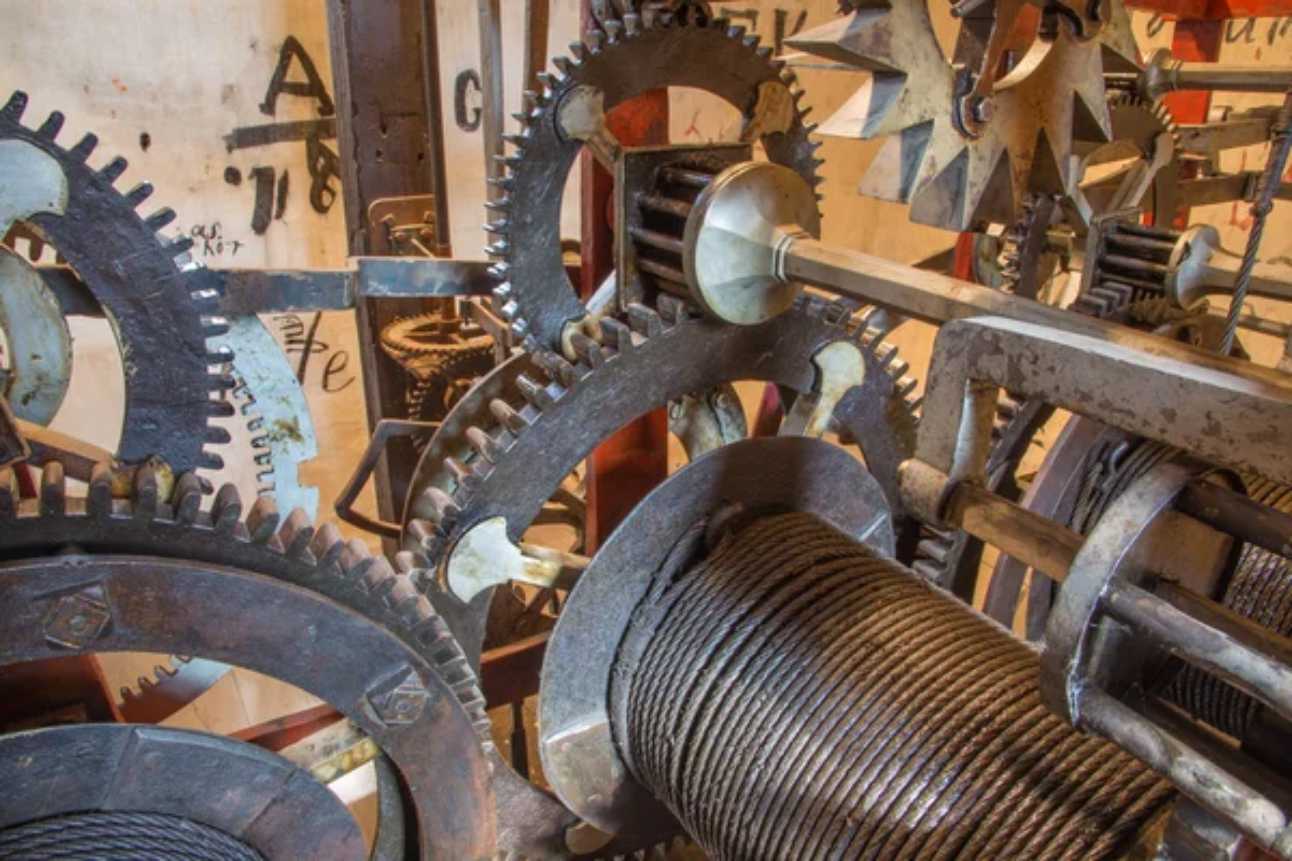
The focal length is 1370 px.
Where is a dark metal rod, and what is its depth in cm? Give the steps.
Pixel: (1183, 767)
Edges: (1082, 698), (1282, 834)
Span in the image = √((1282 − 1082)² + (834 − 698)²) = 242 px
Actual span ≈ 14.3 cm
Distance = focal length × actual span / span in the image = 1370 × 14.3 / 242 = 81.0 cm
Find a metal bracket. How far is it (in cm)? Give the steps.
Pixel: (369, 468)
Edges: (354, 524), (401, 420)
Span in the image = √((401 − 354)² + (524 − 420)²) = 114 px
Actual span ≈ 13.3 cm
Distance = focal length × actual span / span in the image = 1370 × 13.3 / 114 = 159.8 cm
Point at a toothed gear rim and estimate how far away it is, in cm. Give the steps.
Pixel: (627, 397)
Edges: (408, 509), (873, 336)
Span in the image = √((873 − 408)² + (509 − 336)²) = 496 px
Actual span ≈ 44.9 cm
Distance = focal length × actual span / span in the image = 1370 × 44.9 / 496 = 124.0 cm
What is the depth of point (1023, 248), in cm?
188.3
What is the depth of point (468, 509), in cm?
121.3
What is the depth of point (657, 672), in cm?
124.6
